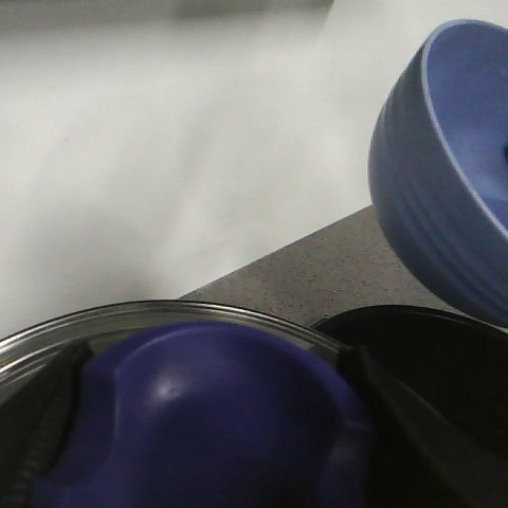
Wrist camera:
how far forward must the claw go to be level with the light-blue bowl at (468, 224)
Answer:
Roughly 9.5 cm
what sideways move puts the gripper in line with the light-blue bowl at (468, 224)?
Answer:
10.0 cm to the right
